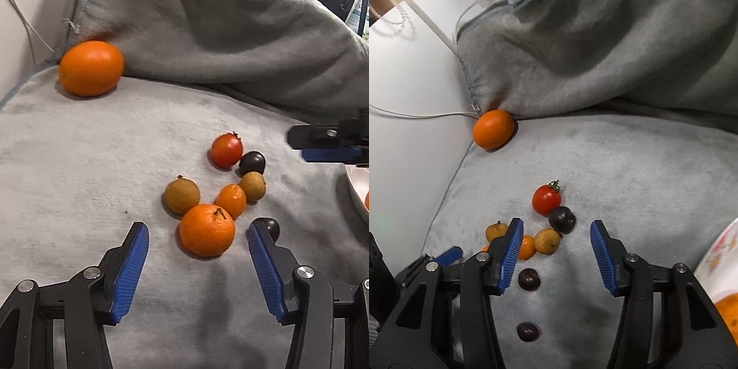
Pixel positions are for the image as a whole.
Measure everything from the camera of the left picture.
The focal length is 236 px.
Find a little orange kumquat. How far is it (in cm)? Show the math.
Location: (231, 199)
Endpoints: (220, 190), (245, 209)
Span in the image = √((245 − 220)² + (209 − 190)²) = 31 px
Real span ≈ 2.6 cm
Depth = focal length × real span ÷ span in the image = 236 × 2.6 ÷ 31 = 19.8 cm
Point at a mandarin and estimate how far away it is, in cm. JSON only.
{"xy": [208, 230], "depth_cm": 14.1}
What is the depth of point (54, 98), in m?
0.211
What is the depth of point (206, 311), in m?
0.125
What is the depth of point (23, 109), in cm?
18.3
